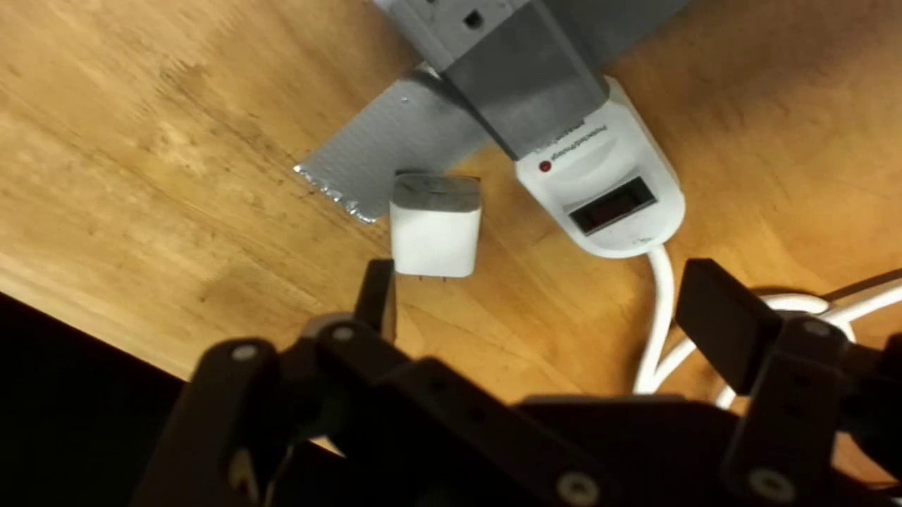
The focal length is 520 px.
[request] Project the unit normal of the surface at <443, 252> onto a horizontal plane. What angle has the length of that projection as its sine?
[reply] 1°
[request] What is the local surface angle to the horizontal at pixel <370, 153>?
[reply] 2°
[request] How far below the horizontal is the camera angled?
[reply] 47°
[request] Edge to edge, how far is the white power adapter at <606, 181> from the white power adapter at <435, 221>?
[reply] 1.0 inches
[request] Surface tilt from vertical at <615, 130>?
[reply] 83°
